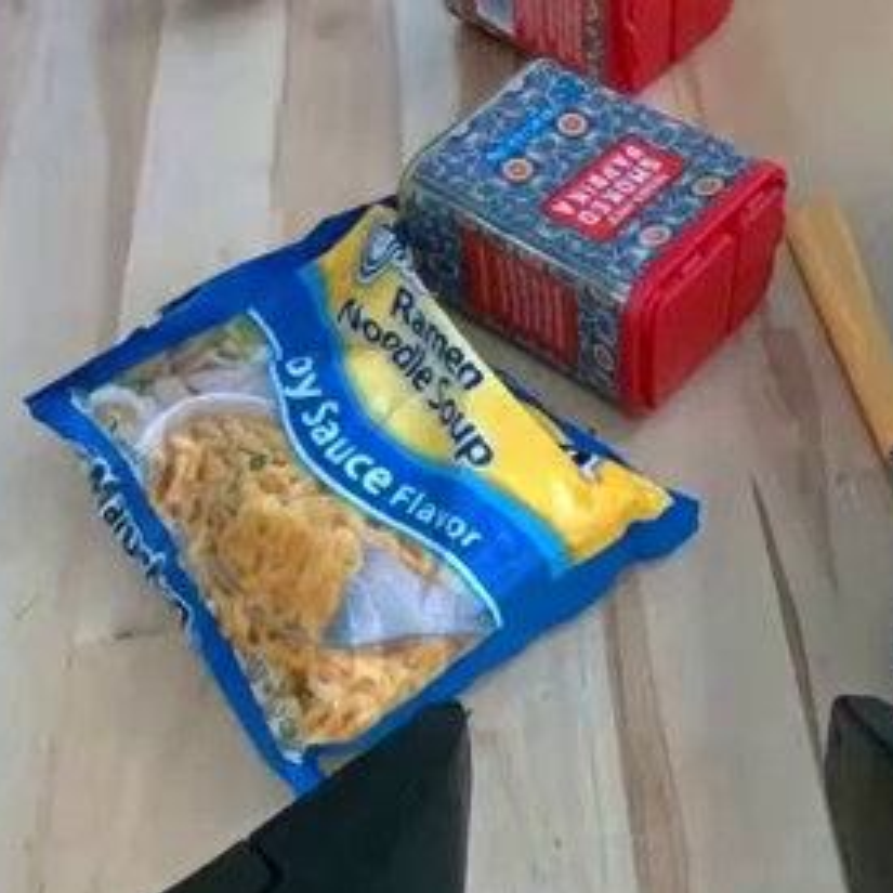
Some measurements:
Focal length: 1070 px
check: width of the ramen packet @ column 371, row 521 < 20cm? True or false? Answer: true
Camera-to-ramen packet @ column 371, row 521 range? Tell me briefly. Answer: It's roughly 23.6cm from the lens.
